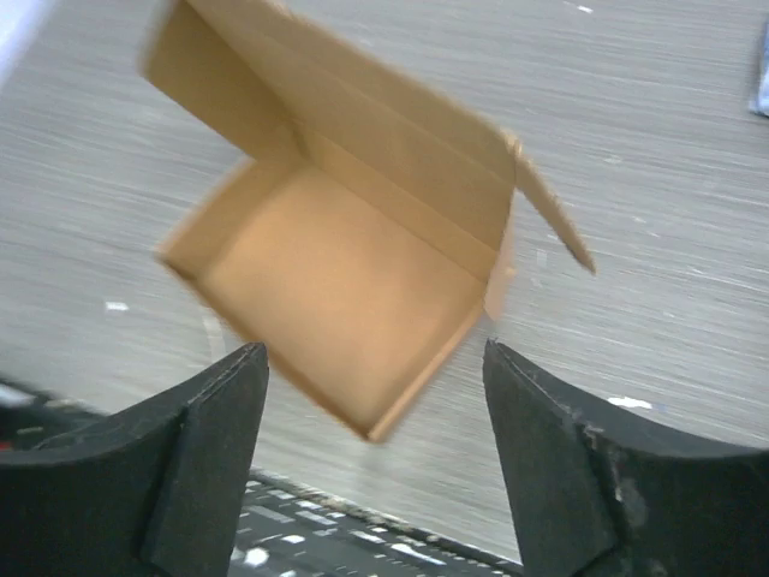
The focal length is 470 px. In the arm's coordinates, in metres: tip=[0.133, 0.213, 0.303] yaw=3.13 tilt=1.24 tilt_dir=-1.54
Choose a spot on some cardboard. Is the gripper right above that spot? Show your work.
Cardboard: pixel (353, 247)
Going straight down, the gripper lands at: (417, 430)
Offset right in the picture ~ -0.059 m
Offset up in the picture ~ 0.182 m
Picture right, in the arm's axes = (cos(yaw), sin(yaw)) = (cos(3.13), sin(3.13)) = (-1.000, 0.012)
Picture up, in the arm's axes = (-sin(yaw), cos(yaw)) = (-0.012, -1.000)
Move = offset right * picture right + offset up * picture up = -0.059 * (-1.000, 0.012) + 0.182 * (-0.012, -1.000) = (0.057, -0.183) m
Target = tip + move = (0.133, 0.213) + (0.057, -0.183) = (0.190, 0.030) m
Length of the move = sqrt(0.057**2 + (-0.183)**2) = 0.192 m
Lined up (within 0.02 m)? 0.192 >= 0.02, so no
